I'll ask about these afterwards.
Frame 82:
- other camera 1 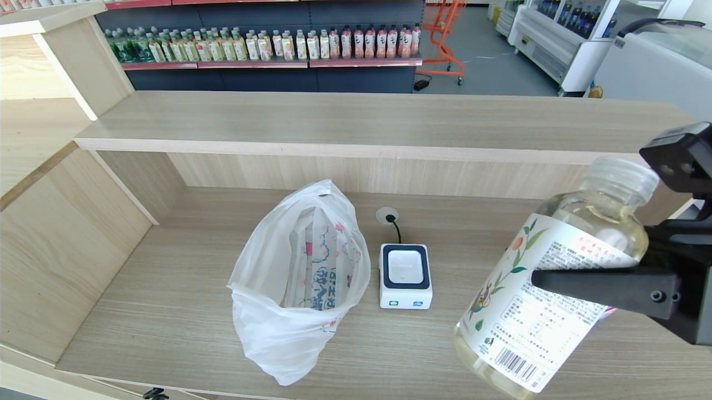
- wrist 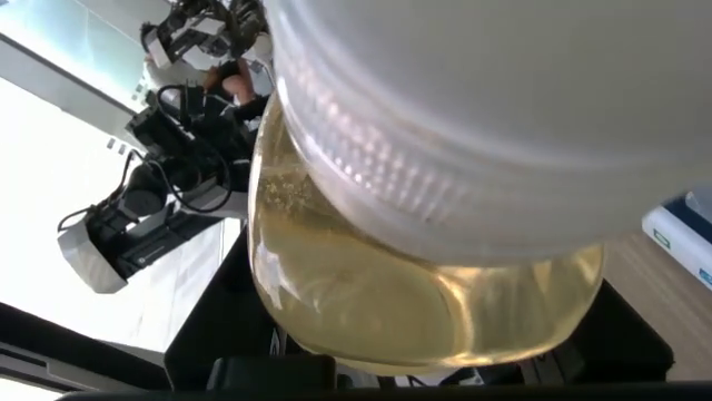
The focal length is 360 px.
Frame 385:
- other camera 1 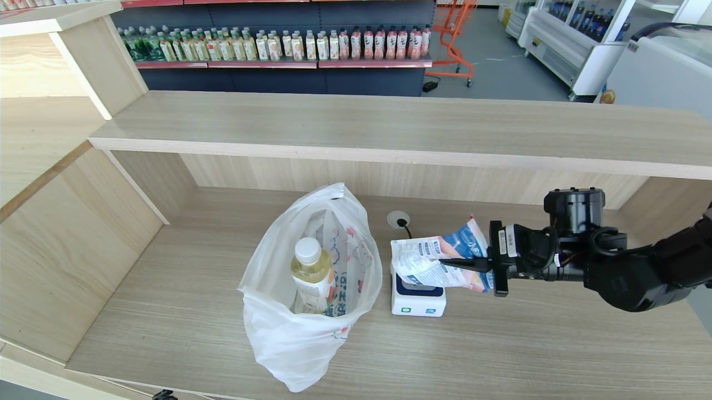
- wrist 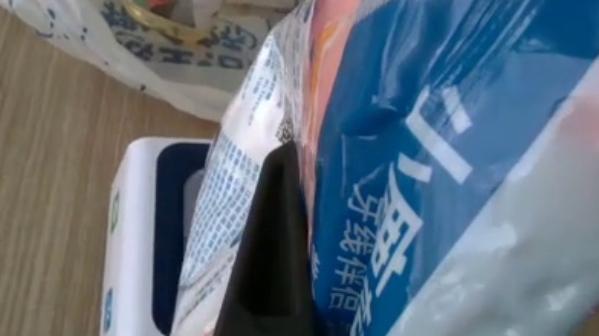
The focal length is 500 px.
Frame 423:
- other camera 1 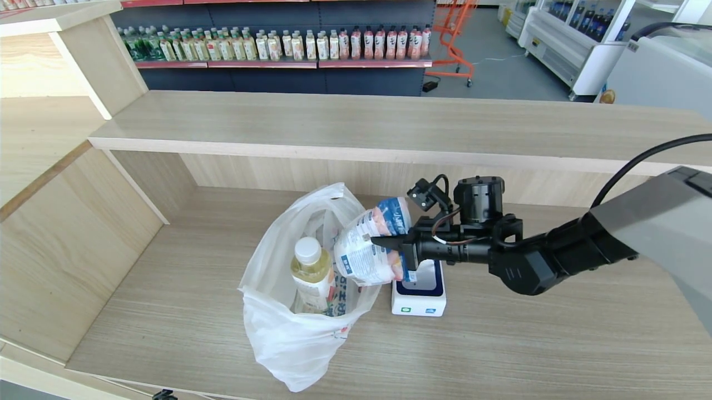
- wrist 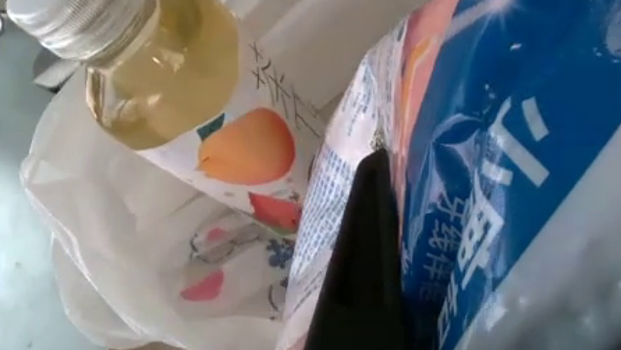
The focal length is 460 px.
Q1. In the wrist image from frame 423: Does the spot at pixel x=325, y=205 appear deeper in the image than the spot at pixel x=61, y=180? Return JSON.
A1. {"result": false}

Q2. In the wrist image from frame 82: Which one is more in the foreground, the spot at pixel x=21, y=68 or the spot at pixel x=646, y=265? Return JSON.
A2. {"result": "spot at pixel x=646, y=265"}

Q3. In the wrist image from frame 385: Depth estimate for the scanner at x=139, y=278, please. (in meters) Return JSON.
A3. {"result_m": 0.18}

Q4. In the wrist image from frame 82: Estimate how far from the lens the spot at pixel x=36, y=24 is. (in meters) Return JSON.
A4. {"result_m": 2.42}

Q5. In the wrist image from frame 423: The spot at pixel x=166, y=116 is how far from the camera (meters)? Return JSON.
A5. {"result_m": 0.17}

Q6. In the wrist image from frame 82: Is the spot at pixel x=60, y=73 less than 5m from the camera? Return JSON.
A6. {"result": true}

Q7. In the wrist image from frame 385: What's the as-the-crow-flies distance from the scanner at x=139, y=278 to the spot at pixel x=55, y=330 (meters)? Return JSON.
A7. {"result_m": 0.06}

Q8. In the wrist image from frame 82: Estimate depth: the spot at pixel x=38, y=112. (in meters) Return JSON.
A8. {"result_m": 2.24}

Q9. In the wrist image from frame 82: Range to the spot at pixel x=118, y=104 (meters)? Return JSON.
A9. {"result_m": 2.65}

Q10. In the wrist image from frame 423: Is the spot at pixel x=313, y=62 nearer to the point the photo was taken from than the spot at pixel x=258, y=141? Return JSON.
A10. {"result": false}

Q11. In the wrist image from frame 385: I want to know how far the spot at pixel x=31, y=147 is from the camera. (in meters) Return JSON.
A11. {"result_m": 0.25}

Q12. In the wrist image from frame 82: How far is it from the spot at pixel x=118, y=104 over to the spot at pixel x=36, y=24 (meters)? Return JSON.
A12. {"result_m": 0.67}

